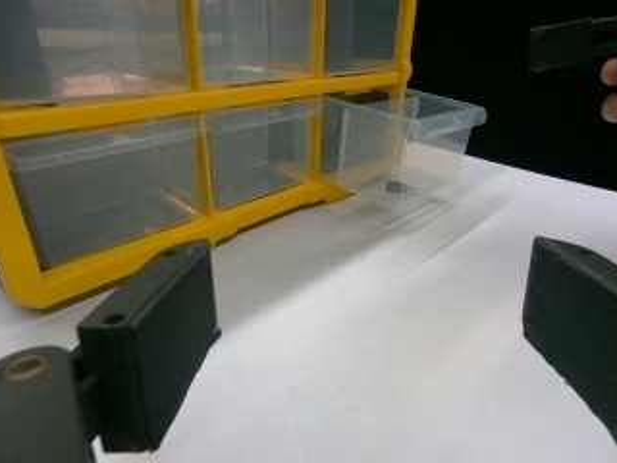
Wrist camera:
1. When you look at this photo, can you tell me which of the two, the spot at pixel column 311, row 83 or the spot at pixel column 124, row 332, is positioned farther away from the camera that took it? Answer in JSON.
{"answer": "spot at pixel column 311, row 83"}
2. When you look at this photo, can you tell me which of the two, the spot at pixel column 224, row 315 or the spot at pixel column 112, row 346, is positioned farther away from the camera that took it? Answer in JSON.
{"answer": "spot at pixel column 224, row 315"}
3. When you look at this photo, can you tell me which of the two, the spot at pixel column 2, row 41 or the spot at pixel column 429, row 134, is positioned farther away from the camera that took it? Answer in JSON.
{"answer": "spot at pixel column 429, row 134"}
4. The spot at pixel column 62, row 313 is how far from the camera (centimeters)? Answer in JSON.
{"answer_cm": 26.5}
